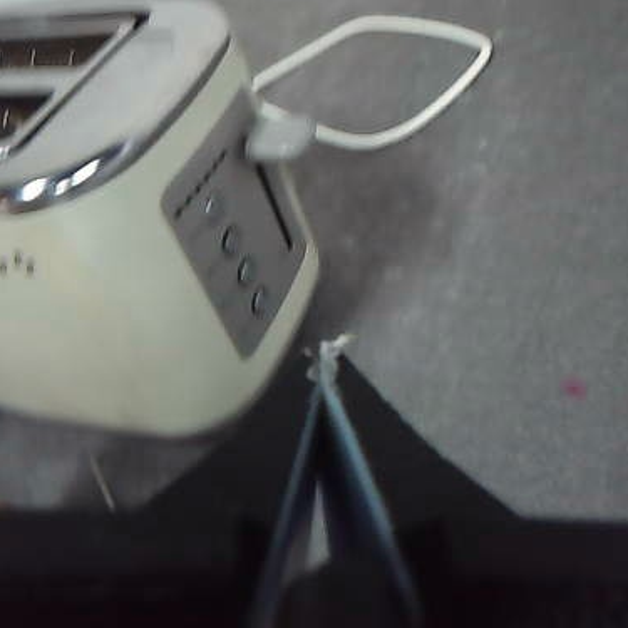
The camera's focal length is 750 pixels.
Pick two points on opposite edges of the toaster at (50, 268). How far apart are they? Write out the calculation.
Real size ≈ 21.6 cm
Edge pixels: (50, 0), (50, 416)
Apparent size = 416 - 0 = 416 px
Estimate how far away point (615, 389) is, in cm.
35.5
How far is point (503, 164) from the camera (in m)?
0.492
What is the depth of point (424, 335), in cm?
40.6
